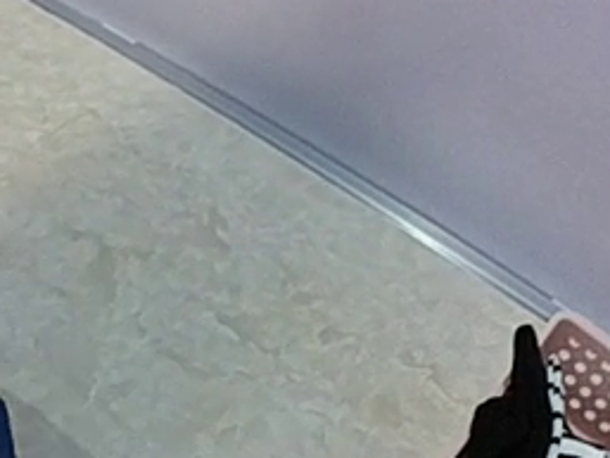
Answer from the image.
From the camera's point of view, is point x=340, y=449 or point x=497, y=134 farther away?
point x=497, y=134
How far is point x=428, y=15 from where the picture was taken, in m? Just the number.
0.618
Would you say point x=205, y=188 is behind point x=36, y=295, depth-wise, from the camera's view? (yes/no)
yes
